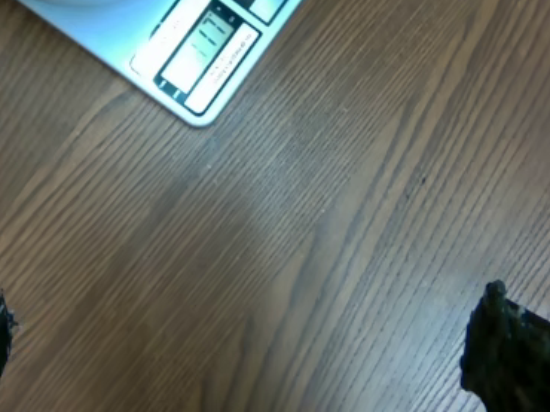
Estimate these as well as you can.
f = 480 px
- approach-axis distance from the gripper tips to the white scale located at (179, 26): 23 cm.
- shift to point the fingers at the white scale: 4 cm to the left, 1 cm up.
